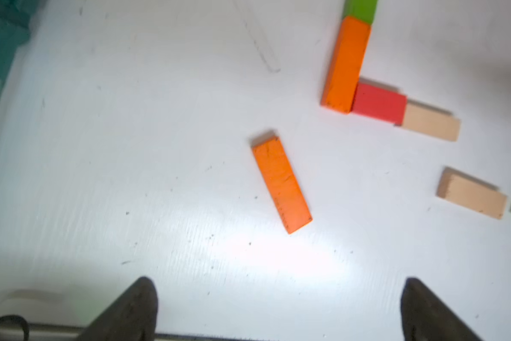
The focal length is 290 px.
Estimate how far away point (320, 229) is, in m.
0.303
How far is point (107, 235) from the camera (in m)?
0.254
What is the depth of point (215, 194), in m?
0.275
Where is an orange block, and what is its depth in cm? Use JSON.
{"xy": [270, 158], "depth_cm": 27.7}
